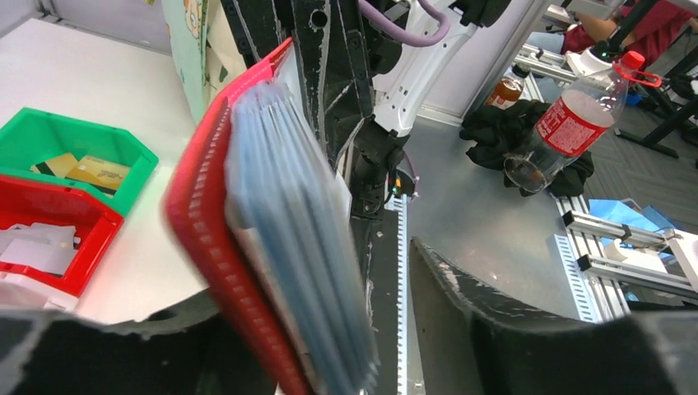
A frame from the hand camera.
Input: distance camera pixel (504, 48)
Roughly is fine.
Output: The camera is 790 mm from pixel (504, 48).
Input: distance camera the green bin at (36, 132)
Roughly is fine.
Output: The camera is 522 mm from the green bin at (36, 132).
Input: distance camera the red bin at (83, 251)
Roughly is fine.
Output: The camera is 443 mm from the red bin at (83, 251).
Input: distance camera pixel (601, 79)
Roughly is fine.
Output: The camera is 623 mm from pixel (601, 79).
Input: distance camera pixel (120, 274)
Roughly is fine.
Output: The camera is 480 mm from pixel (120, 274).
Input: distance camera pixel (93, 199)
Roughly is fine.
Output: The camera is 466 mm from pixel (93, 199).
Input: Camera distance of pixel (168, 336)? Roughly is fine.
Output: The camera is 47 mm from pixel (168, 336).
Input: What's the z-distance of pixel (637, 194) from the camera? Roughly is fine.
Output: That's 2546 mm.
